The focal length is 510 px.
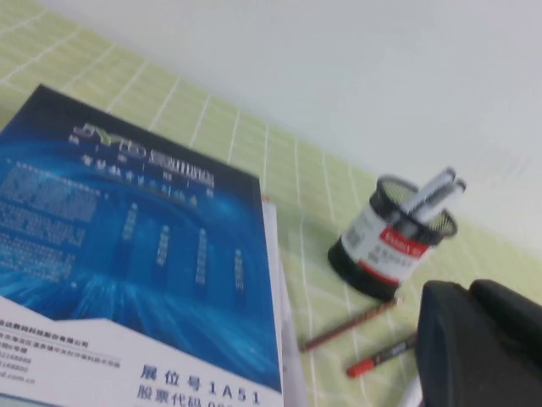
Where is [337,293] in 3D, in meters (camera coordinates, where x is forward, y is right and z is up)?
(0.494, 0.069, -0.080)

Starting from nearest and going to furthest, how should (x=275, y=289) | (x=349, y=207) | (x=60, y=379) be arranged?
(x=60, y=379), (x=275, y=289), (x=349, y=207)

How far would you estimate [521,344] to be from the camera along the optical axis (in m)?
0.083

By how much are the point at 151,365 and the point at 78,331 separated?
0.043 metres

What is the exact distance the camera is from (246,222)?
1.423ft

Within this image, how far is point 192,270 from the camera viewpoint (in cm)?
35.3

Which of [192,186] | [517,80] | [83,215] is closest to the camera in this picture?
[83,215]

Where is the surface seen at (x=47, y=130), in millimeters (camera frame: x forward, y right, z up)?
(403, -170, 63)

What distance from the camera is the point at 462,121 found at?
0.766m

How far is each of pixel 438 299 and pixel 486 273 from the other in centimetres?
65.2

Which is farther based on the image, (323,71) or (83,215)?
(323,71)

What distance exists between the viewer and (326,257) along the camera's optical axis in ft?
1.768

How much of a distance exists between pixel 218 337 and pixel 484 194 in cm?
65.2

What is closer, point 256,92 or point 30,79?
point 30,79

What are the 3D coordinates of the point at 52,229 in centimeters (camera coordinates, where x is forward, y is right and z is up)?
(32.2, -13.3, -1.2)

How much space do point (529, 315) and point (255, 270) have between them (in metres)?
0.301

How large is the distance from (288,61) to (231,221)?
15.15 inches

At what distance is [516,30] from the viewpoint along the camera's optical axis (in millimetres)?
691

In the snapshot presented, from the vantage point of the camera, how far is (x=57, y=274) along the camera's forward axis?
0.297 meters

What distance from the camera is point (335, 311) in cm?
46.9

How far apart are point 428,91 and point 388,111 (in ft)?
0.200

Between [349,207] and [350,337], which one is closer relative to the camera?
[350,337]

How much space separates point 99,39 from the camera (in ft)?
2.355
